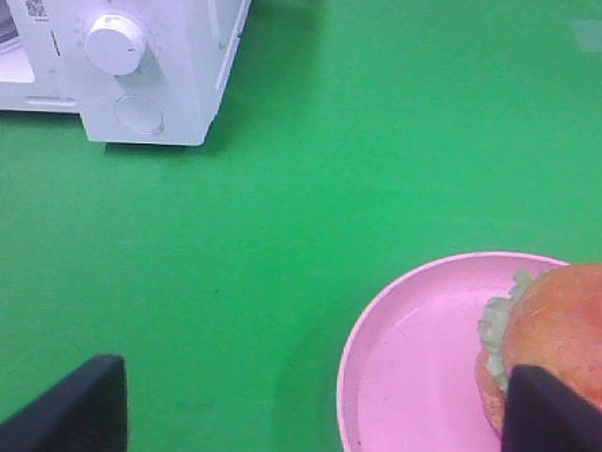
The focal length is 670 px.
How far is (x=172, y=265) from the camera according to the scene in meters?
0.462

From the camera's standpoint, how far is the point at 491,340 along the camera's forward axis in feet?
1.103

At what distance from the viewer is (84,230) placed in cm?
48.8

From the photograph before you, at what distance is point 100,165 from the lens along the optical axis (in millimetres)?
536

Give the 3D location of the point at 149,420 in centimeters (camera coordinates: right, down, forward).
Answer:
(-8.5, 10.9, 38.5)

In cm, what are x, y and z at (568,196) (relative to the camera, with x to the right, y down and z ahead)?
(19.9, -2.2, 49.8)

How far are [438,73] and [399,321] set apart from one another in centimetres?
28.7

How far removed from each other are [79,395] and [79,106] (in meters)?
0.449

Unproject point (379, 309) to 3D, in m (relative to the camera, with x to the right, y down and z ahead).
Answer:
(0.046, 0.049, 0.398)

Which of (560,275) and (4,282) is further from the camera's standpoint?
(4,282)

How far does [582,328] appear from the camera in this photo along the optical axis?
30.0cm

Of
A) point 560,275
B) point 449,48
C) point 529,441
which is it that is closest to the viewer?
point 529,441

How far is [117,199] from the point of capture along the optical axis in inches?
20.05

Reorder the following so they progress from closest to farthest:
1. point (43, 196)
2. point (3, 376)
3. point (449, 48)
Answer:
point (3, 376)
point (43, 196)
point (449, 48)

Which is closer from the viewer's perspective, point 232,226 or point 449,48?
point 232,226

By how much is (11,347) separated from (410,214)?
0.911ft

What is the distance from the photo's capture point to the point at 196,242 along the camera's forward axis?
0.475 metres

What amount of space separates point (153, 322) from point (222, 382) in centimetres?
6.4

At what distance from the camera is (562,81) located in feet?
1.963

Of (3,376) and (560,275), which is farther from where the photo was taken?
(3,376)

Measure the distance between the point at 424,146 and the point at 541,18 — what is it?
23.8 cm

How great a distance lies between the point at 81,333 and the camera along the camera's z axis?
0.426 m

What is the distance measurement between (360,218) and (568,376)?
0.219 meters
